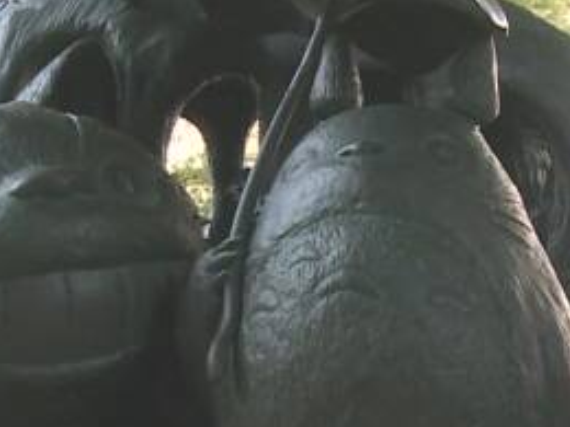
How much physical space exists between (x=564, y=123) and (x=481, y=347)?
2.47 feet

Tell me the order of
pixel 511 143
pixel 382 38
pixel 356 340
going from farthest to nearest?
pixel 511 143 > pixel 382 38 > pixel 356 340

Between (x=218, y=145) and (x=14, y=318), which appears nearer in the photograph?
(x=14, y=318)

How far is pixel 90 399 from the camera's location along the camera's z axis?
1729 mm

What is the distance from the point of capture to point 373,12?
5.85ft

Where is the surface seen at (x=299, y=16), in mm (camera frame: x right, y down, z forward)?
(19, -266, 1915)

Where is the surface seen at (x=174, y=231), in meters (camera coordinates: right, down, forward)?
(-0.14, 0.02, 1.84)

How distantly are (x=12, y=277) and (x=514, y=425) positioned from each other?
0.61 m

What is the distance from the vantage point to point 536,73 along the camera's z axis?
88.1 inches

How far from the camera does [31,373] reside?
5.47ft

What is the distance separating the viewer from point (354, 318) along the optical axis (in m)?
1.56

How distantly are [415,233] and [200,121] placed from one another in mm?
906

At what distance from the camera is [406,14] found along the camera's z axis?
179 cm

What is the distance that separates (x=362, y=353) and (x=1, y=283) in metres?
0.44

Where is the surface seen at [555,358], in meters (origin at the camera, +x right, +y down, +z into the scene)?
(0.31, 0.17, 1.64)

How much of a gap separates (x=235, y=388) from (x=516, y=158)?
822 millimetres

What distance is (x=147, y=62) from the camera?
2143 millimetres

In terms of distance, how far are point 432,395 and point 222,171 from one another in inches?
38.1

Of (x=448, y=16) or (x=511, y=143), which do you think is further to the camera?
(x=511, y=143)

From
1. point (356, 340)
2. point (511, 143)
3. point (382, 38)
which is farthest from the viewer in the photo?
point (511, 143)

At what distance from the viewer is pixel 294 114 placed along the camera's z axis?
186cm

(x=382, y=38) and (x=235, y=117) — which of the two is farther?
(x=235, y=117)

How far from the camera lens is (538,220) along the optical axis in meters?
2.24
